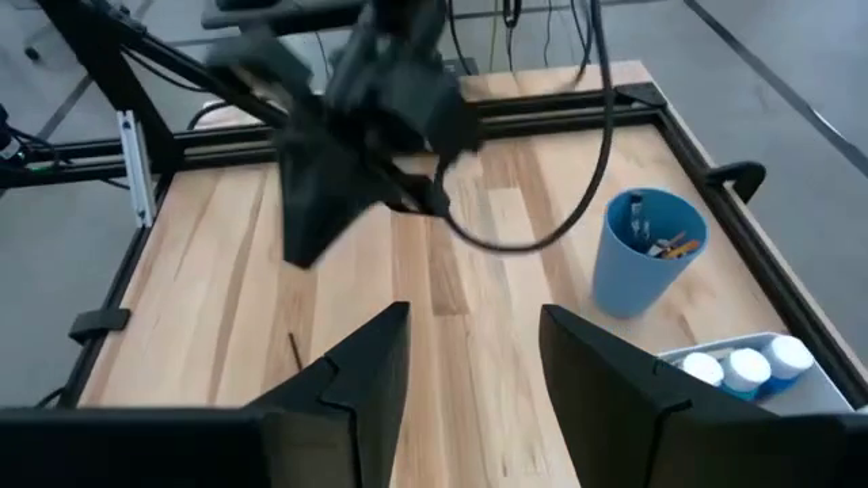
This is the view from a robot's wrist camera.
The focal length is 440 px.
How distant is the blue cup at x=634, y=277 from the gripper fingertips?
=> around 33.0 cm
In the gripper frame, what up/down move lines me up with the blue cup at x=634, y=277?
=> down 10.8 cm
